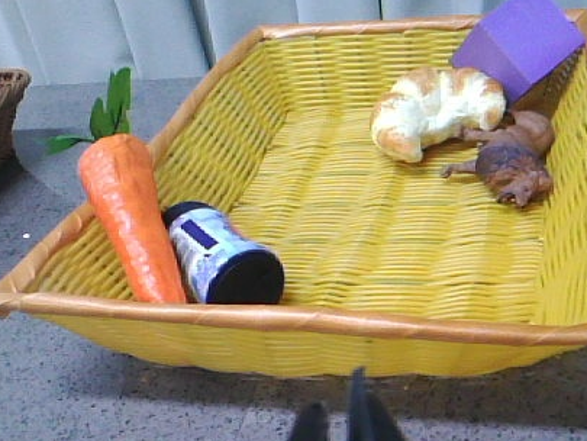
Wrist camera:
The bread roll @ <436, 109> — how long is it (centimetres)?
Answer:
9.4 cm
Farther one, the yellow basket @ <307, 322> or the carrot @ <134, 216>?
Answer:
the carrot
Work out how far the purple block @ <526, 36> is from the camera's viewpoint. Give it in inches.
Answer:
19.8 in
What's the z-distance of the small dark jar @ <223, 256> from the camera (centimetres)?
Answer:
36.2 cm
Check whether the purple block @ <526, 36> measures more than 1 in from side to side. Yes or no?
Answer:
yes
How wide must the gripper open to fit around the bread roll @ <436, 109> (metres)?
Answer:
0.055 m
